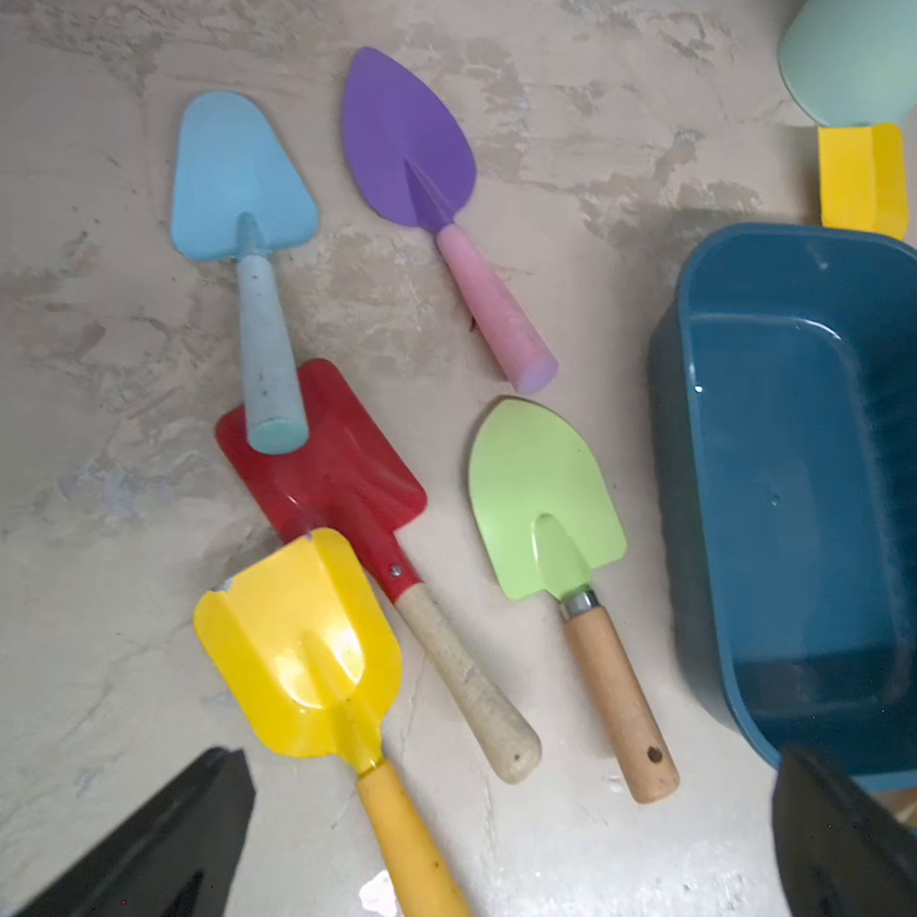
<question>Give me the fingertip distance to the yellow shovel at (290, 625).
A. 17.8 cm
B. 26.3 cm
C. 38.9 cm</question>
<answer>A</answer>
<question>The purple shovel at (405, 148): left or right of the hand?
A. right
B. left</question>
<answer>B</answer>
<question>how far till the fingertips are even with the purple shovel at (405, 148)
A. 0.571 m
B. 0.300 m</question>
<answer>B</answer>
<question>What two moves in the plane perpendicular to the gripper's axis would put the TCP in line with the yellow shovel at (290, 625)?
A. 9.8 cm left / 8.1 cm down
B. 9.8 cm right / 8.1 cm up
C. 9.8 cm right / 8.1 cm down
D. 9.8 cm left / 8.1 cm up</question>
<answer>A</answer>
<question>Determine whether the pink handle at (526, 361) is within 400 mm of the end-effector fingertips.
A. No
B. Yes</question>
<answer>B</answer>
